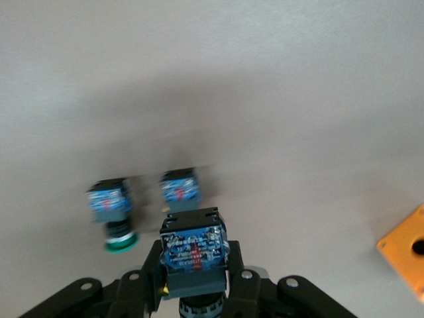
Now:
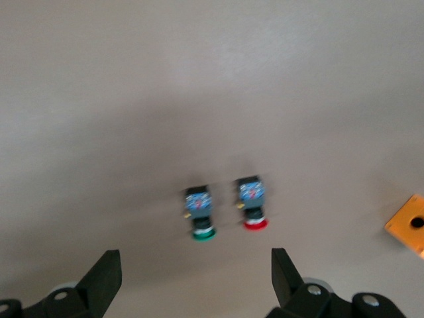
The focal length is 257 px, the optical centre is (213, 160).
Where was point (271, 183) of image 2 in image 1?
[213, 180]
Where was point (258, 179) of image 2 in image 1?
[190, 175]
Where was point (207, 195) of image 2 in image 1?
[117, 194]
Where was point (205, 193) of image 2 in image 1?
[114, 190]
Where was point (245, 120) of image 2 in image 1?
[171, 88]
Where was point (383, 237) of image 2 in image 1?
[373, 258]
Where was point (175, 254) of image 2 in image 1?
[95, 261]
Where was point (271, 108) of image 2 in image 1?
[208, 71]
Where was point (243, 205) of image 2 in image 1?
[168, 209]
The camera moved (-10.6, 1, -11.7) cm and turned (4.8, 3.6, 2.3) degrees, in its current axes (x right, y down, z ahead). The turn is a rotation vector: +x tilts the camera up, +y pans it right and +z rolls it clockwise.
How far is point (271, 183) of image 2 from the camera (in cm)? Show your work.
Match in image 1: (213, 180)
Lens distortion: small
Corrected for the turn = (213, 180) rotated by (-4.8, -3.6, -2.3) degrees = (198, 202)
Disparity in x = 198 − 271 = -73 px
Pixels from centre = 198 − 213 = -15 px
Depth = (focal length × move right − pixels from centre × move ahead) ÷ disparity = (257 × (-10.6) − (-15) × (-11.7)) ÷ (-73) = (-2724.2 − 175.5) ÷ (-73) = -2899.7 ÷ (-73) = 39.7 cm
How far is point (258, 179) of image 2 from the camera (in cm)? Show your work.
Match in image 1: (190, 175)
Lens distortion: small
Corrected for the turn = (190, 175) rotated by (-4.8, -3.6, -2.3) degrees = (174, 198)
Disparity in x = 174 − 258 = -84 px
Pixels from centre = 174 − 213 = -39 px
Depth = (focal length × move right − pixels from centre × move ahead) ÷ disparity = (257 × (-10.6) − (-39) × (-11.7)) ÷ (-84) = (-2724.2 − 456.3) ÷ (-84) = -3180.5 ÷ (-84) = 37.9 cm
